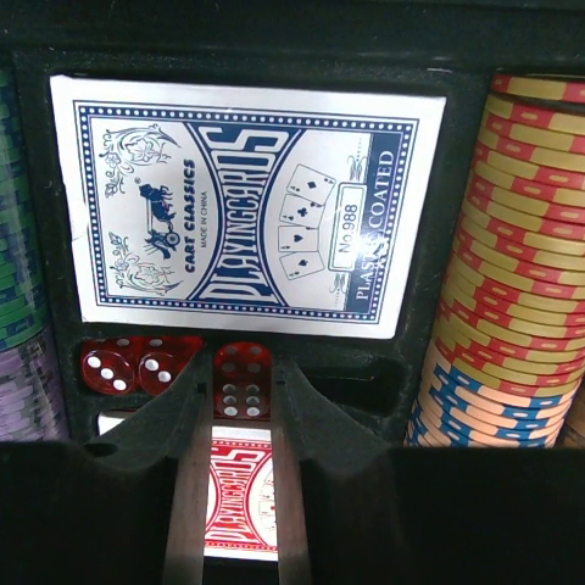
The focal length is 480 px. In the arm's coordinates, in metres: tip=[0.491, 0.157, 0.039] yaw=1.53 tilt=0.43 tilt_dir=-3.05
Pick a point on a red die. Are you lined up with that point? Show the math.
Red die: pixel (241, 389)
Going straight down, the gripper lands at: (243, 360)
Gap right in the image ≈ 0.000 m
Gap up in the image ≈ -0.004 m
Image right, in the arm's axes = (cos(yaw), sin(yaw)) = (cos(1.53), sin(1.53)) = (0.041, 0.999)
Image up, in the arm's axes = (-sin(yaw), cos(yaw)) = (-0.999, 0.041)
Move = gap right · image right + gap up · image up = 0.000 · (0.041, 0.999) + (-0.004) · (-0.999, 0.041) = (0.004, 0.000) m
New position = tip + move = (0.491, 0.157) + (0.004, 0.000) = (0.495, 0.157) m
Length of the move = √(0.004² + 0.000²) = 0.004 m
Lined up (within 0.02 m)? 0.004 < 0.02, so yes
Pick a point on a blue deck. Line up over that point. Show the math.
Blue deck: pixel (241, 202)
Going straight down, the gripper lands at: (243, 360)
Gap right in the image ≈ 0.000 m
Gap up in the image ≈ 0.052 m
Image right, in the arm's axes = (cos(yaw), sin(yaw)) = (cos(1.53), sin(1.53)) = (0.041, 0.999)
Image up, in the arm's axes = (-sin(yaw), cos(yaw)) = (-0.999, 0.041)
Move = gap right · image right + gap up · image up = 0.000 · (0.041, 0.999) + 0.052 · (-0.999, 0.041) = (-0.052, 0.002) m
New position = tip + move = (0.491, 0.157) + (-0.052, 0.002) = (0.439, 0.159) m
Length of the move = √((-0.052)² + 0.002²) = 0.052 m
Lined up already (within 0.02 m)? 0.052 ≥ 0.02, so no
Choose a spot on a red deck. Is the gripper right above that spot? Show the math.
Red deck: pixel (241, 503)
Going straight down, the gripper lands at: (243, 360)
Gap right in the image ≈ -0.001 m
Gap up in the image ≈ -0.057 m
Image right, in the arm's axes = (cos(yaw), sin(yaw)) = (cos(1.53), sin(1.53)) = (0.041, 0.999)
Image up, in the arm's axes = (-sin(yaw), cos(yaw)) = (-0.999, 0.041)
Move = gap right · image right + gap up · image up = -0.001 · (0.041, 0.999) + (-0.057) · (-0.999, 0.041) = (0.057, -0.003) m
New position = tip + move = (0.491, 0.157) + (0.057, -0.003) = (0.548, 0.154) m
Length of the move = √(0.057² + (-0.003)²) = 0.057 m
Lined up (within 0.02 m)? 0.057 ≥ 0.02, so no
